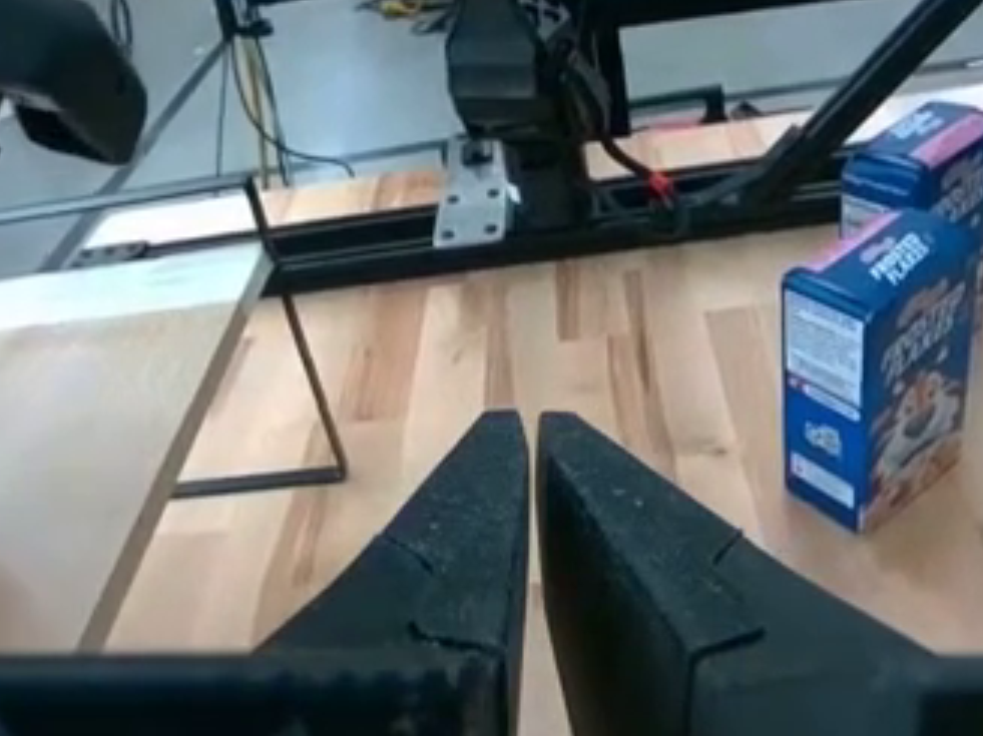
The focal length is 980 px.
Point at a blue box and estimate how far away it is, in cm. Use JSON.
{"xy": [876, 304], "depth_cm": 36.5}
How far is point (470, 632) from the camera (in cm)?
6.0
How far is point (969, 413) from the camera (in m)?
0.472
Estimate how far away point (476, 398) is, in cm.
55.8
